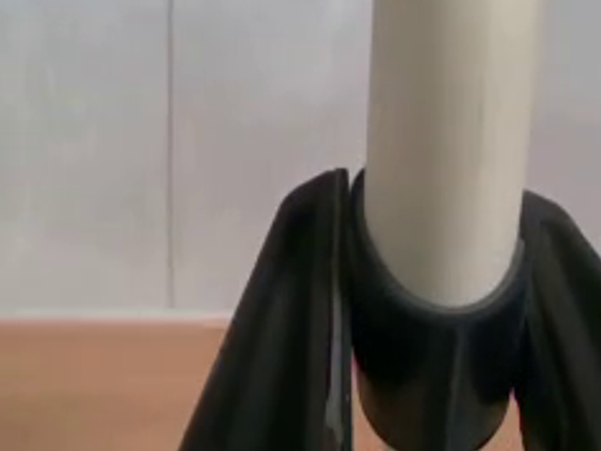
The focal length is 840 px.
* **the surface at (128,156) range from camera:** 70 centimeters
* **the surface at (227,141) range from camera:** 70 centimeters
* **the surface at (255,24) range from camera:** 65 centimeters
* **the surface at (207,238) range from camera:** 76 centimeters
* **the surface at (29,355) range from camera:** 70 centimeters
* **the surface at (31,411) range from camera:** 65 centimeters
